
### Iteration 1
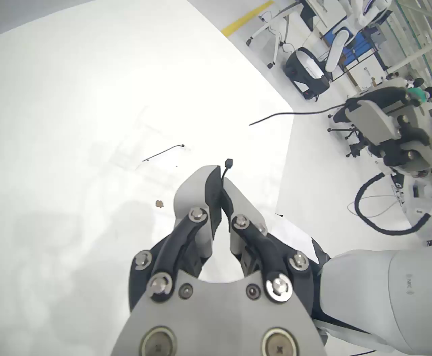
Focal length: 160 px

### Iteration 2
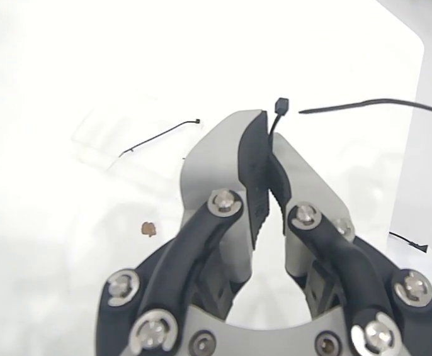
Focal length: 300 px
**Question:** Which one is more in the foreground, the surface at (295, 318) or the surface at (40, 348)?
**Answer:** the surface at (40, 348)

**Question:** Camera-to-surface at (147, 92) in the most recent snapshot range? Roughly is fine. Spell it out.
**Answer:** thirty-two centimetres

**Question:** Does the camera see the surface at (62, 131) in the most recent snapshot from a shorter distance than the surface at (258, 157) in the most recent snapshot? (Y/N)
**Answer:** N

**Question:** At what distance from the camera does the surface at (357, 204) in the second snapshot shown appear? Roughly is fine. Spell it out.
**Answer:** thirty-five centimetres

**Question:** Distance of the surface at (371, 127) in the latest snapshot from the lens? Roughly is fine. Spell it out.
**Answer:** forty centimetres

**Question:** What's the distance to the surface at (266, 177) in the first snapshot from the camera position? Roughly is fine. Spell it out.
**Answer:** forty-one centimetres

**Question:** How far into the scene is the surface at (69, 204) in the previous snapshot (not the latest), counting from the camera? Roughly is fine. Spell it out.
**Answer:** nineteen centimetres

